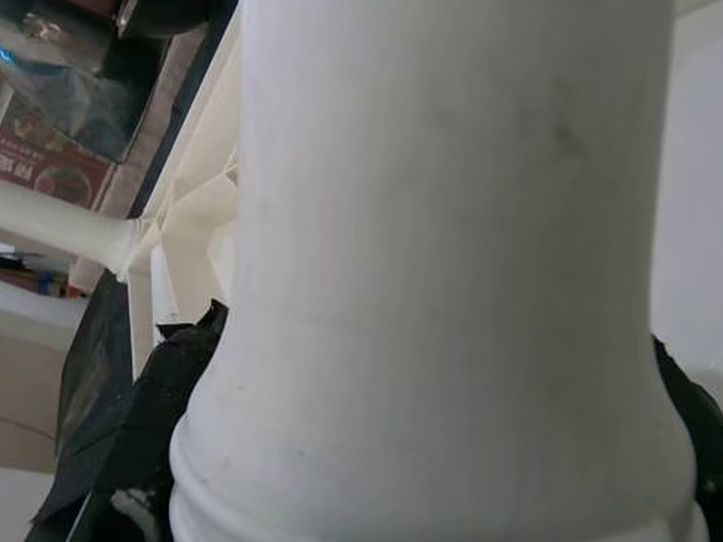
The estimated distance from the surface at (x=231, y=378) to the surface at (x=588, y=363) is 3.7 centimetres.
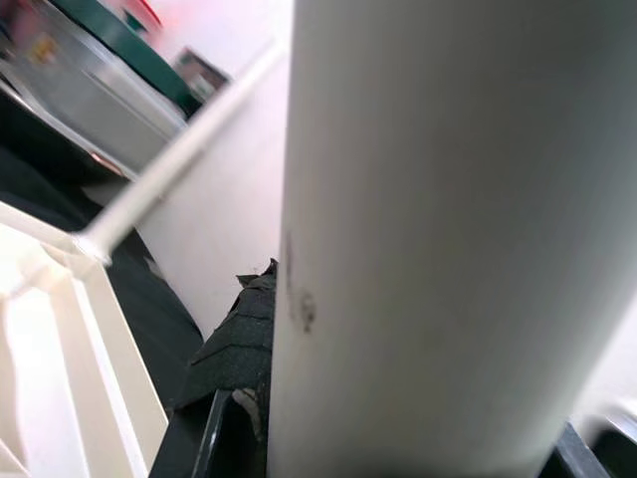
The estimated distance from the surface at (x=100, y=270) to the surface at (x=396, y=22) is 52.3 centimetres.
